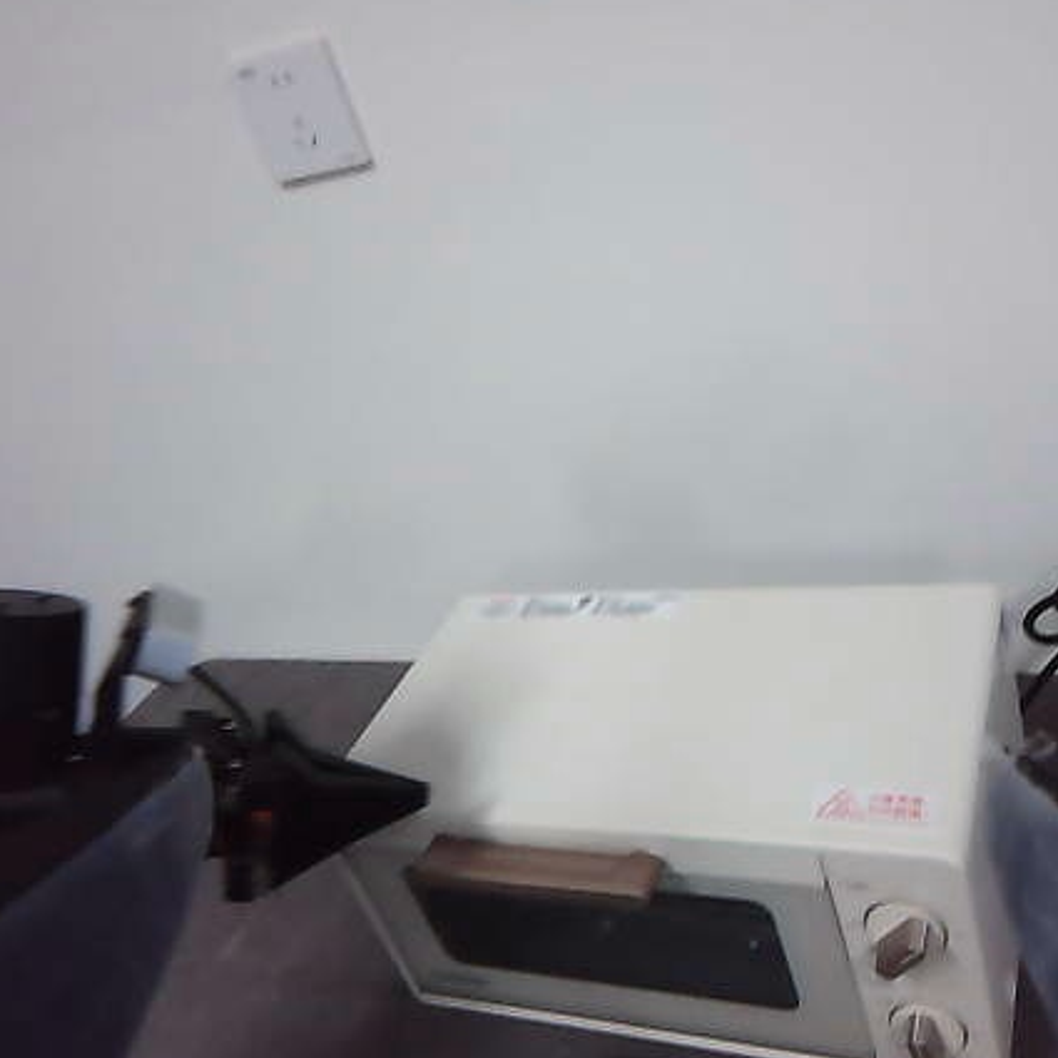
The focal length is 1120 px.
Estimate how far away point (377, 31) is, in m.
0.765
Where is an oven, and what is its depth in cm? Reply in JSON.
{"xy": [718, 810], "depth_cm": 54.4}
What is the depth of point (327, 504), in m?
1.033
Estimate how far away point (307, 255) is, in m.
0.888
